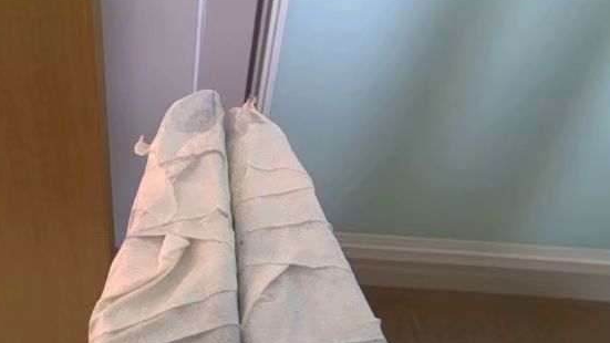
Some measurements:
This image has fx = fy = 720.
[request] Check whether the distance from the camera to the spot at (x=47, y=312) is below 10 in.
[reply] Nope
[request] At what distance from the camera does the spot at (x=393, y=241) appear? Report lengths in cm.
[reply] 92.4 cm
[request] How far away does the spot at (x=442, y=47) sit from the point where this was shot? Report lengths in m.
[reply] 0.699 m
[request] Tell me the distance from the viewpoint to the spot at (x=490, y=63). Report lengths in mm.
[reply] 718 mm
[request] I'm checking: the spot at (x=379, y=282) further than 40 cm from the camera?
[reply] Yep
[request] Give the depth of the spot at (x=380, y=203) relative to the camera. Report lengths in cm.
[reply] 87.1 cm
